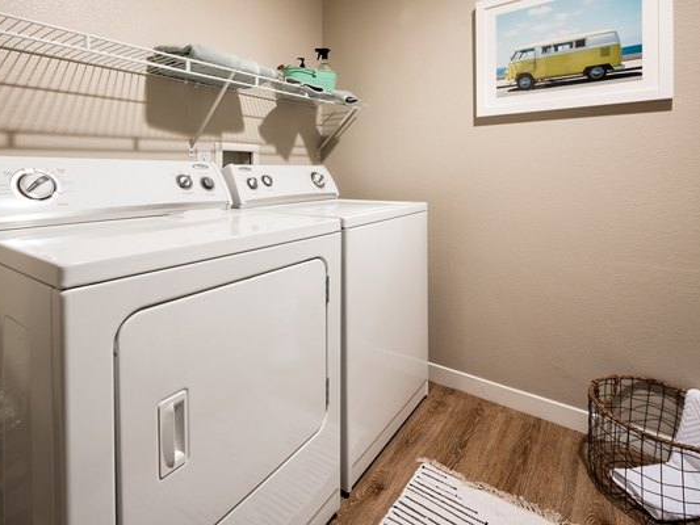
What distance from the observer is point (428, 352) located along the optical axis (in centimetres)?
222

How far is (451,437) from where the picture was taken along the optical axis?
5.81 feet

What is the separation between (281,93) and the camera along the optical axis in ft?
6.63

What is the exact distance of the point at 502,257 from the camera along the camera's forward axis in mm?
1942

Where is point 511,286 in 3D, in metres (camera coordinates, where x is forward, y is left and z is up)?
(1.94, -0.73, -0.11)

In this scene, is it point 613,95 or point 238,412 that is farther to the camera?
point 613,95

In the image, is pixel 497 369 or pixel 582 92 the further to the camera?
pixel 497 369

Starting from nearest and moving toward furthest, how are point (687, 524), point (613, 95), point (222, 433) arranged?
point (222, 433), point (687, 524), point (613, 95)

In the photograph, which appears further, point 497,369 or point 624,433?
point 497,369

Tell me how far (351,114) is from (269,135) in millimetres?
507

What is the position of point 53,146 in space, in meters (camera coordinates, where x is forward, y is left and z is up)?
(1.33, 0.97, 0.38)

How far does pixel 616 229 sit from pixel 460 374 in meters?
0.96

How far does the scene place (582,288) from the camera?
1763mm

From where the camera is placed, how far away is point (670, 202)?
155cm

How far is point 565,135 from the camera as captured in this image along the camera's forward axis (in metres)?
1.73

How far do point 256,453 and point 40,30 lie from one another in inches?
55.7

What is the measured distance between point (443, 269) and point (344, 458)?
1060mm

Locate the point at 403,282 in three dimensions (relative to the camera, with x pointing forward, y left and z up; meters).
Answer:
(1.74, -0.22, -0.08)

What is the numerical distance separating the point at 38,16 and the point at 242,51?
2.74 feet

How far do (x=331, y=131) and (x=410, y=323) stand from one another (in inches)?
49.9

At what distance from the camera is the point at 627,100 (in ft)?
5.16

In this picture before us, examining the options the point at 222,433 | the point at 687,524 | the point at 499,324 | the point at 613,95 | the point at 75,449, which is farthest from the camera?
the point at 499,324

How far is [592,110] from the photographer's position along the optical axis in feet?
5.44
